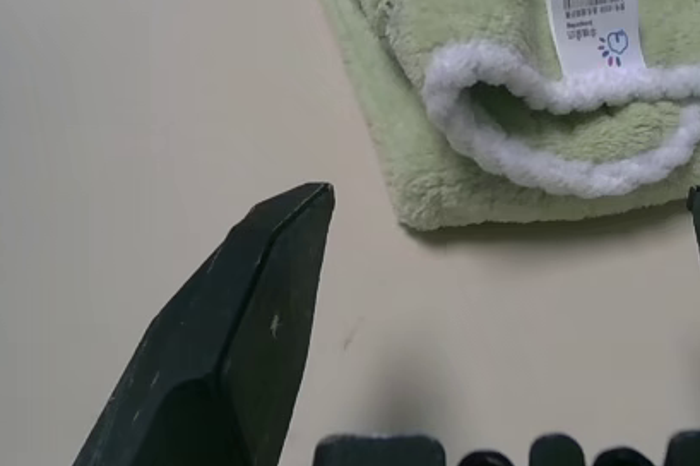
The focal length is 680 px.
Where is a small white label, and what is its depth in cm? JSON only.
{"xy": [589, 0], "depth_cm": 18.5}
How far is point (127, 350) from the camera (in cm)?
15.2
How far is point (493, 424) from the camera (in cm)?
14.4
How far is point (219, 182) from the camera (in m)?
0.187
